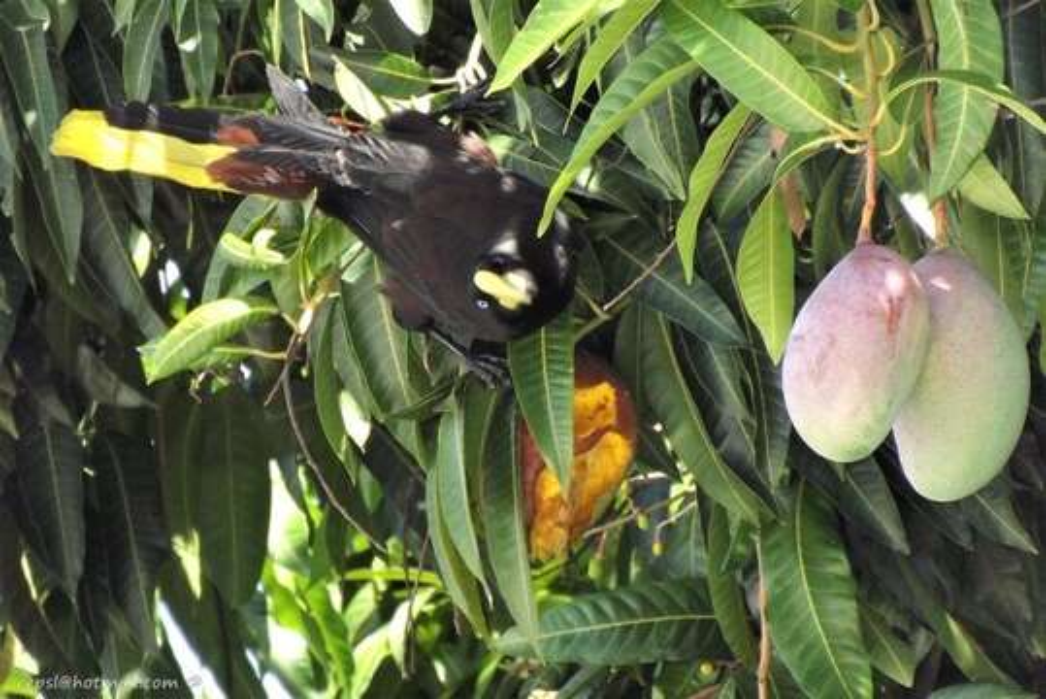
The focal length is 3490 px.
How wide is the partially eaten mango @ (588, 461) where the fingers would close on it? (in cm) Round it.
7 centimeters.
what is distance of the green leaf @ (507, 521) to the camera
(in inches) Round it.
87 inches.
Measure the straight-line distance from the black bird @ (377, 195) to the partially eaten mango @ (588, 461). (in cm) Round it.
26 centimeters.
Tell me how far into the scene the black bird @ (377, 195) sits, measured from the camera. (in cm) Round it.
233 centimeters.
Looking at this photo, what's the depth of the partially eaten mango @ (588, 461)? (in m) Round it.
2.18 meters.
